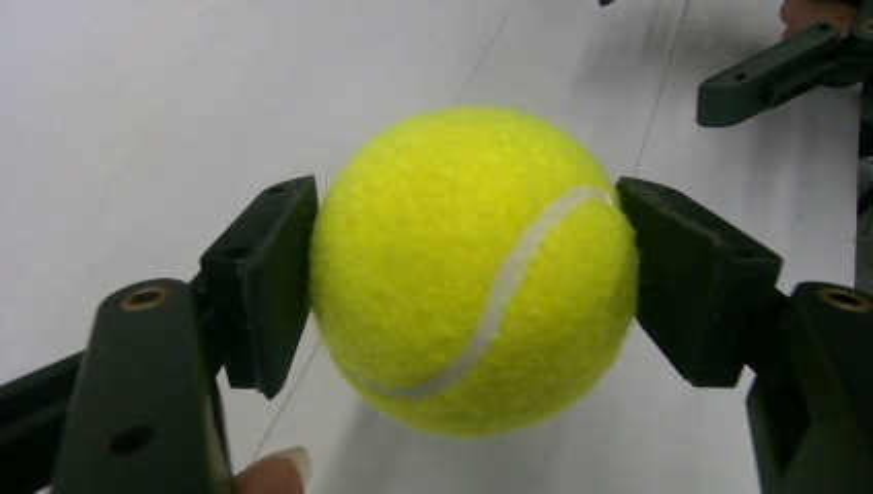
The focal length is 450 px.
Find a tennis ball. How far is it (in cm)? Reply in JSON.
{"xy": [474, 256], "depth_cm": 7.4}
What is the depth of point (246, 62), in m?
0.216
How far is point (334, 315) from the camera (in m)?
0.087
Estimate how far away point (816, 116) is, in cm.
25.0
